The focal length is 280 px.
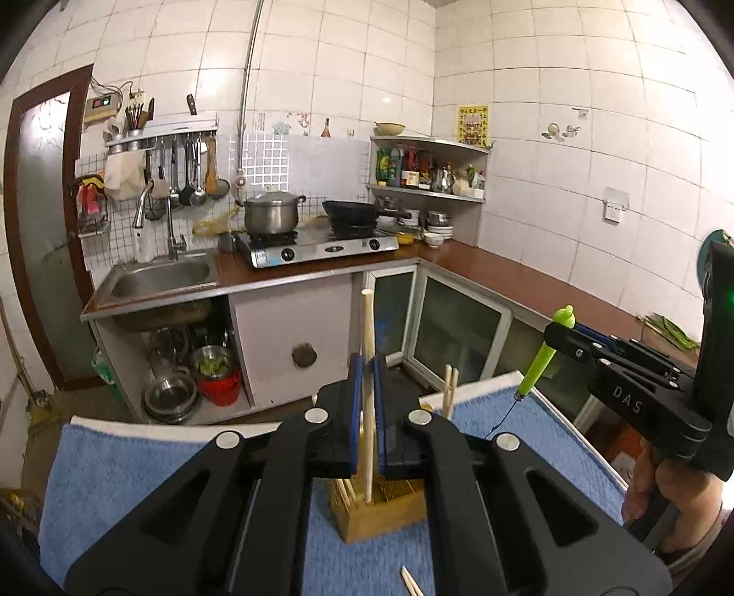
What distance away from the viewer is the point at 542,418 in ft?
1.55

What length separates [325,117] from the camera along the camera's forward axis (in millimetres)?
1400

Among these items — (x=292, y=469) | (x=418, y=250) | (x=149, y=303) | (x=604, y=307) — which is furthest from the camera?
(x=418, y=250)

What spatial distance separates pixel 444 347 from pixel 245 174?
1365mm

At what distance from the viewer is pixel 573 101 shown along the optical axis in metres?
0.94

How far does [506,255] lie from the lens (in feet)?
5.15

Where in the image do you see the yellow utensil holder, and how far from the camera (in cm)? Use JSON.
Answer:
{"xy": [380, 513], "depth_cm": 22.5}

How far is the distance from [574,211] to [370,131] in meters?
1.29

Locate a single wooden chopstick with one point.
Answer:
(367,329)

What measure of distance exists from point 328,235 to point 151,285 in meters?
0.82

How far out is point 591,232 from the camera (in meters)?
1.08

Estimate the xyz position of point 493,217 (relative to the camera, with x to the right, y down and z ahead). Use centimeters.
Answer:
(78.7, -45.9, 158.8)

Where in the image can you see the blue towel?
(138,476)

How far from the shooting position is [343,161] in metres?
1.58

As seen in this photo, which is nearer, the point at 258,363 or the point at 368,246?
the point at 258,363

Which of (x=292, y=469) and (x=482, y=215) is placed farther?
(x=482, y=215)

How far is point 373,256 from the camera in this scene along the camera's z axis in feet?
4.36

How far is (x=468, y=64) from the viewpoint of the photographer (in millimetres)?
1375

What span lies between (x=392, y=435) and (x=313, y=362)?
1339 millimetres

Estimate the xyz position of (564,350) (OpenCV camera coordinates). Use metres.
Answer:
(0.134, 0.040, 0.155)
